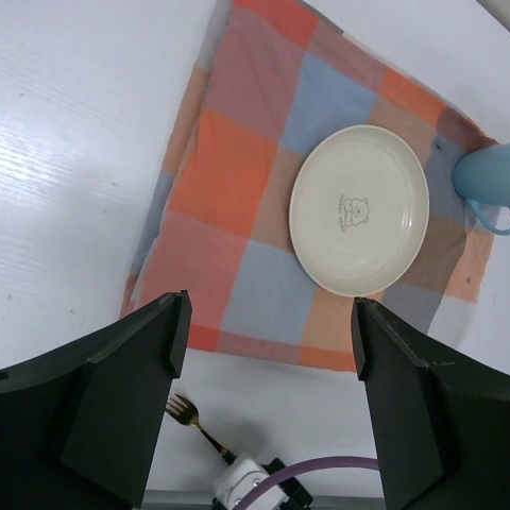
The TCP must translate sideways to align with the fork near [182, 409], by 105 millimetres to the left.
The approach depth from the fingertips to the bear-printed plate near [359, 204] is about 289 millimetres.
From the end effector fingertips to the cloth near [278, 82] it is 344 millimetres.
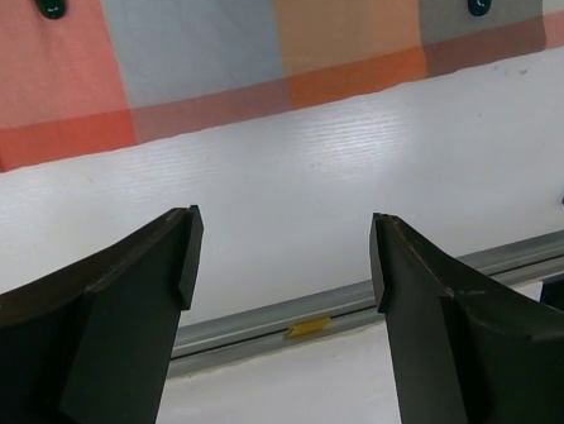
The TCP must translate sideways to align with the cloth near [185, 36], by 68 millimetres to the left.
The approach depth from the fingertips to the cloth near [185, 36] is about 175 millimetres.
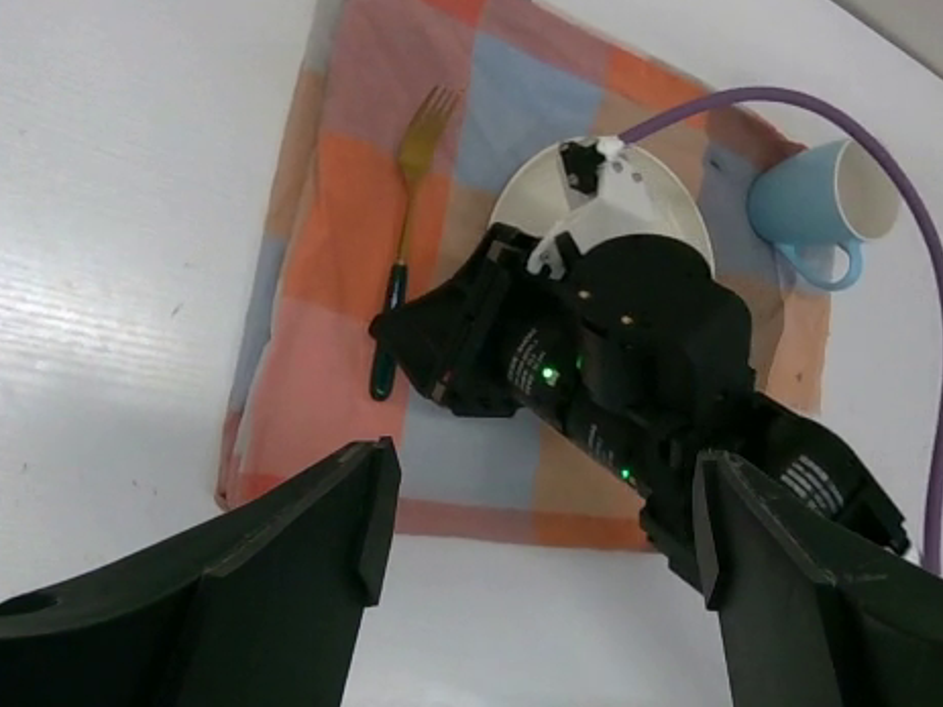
The TCP must translate sideways to align with the fork near [430, 123], by 88 millimetres to the left.
The approach depth from the fingertips to the fork near [430, 123] is about 369 millimetres.
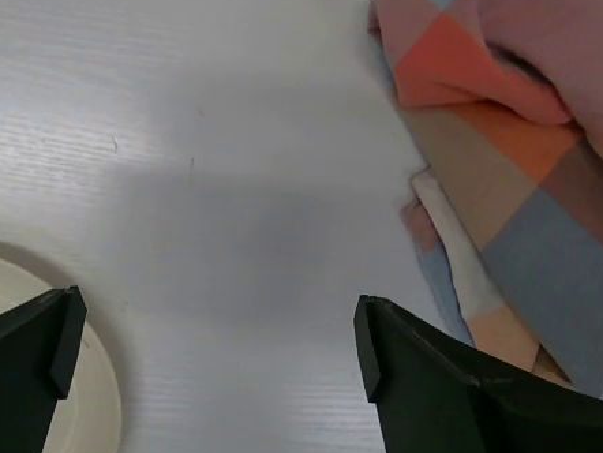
The TCP must translate sideways to align with the cloth near [532, 77], by 155 millimetres to the right.
The approach depth from the fingertips to the cloth near [532, 77] is about 158 millimetres.
